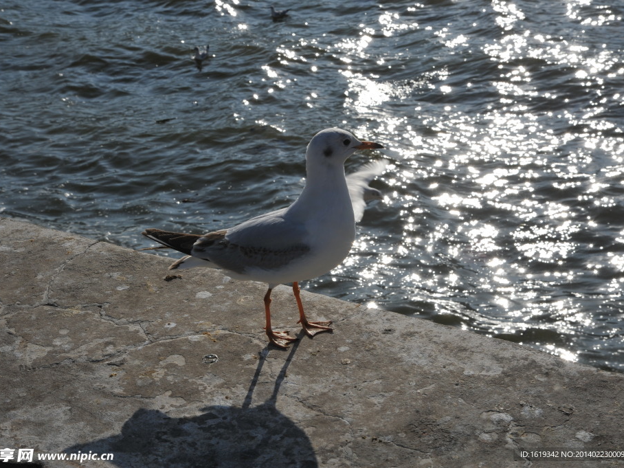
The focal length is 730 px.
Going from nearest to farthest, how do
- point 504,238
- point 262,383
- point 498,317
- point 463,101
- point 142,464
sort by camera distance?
point 142,464, point 262,383, point 498,317, point 504,238, point 463,101

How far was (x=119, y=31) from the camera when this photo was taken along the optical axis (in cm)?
1320

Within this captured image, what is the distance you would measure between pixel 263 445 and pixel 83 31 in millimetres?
11817

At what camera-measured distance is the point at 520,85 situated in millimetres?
9642

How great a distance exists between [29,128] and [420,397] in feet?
25.8

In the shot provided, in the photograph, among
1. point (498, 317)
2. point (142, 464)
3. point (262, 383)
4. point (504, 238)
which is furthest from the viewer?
point (504, 238)

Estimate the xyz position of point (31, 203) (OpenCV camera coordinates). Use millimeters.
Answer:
(-2941, -317, 7717)

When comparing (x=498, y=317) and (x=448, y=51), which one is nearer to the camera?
(x=498, y=317)

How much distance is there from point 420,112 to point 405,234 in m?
2.90

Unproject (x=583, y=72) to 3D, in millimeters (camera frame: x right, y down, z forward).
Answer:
(3576, -2125, 9609)

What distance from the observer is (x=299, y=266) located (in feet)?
12.7

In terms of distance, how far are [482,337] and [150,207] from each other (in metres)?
4.54

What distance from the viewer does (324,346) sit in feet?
12.9

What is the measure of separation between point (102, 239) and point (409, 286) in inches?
116

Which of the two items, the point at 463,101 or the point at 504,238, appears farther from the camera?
the point at 463,101

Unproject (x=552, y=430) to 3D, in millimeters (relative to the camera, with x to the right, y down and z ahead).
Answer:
(1047, 854, 3176)

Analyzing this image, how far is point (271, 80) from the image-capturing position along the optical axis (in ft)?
35.0

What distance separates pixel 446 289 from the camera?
19.5ft

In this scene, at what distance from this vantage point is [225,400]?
3468mm

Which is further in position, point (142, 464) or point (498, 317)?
point (498, 317)

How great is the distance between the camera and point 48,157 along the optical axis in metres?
8.82

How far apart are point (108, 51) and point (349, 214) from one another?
31.2 feet

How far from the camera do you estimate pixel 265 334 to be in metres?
4.03
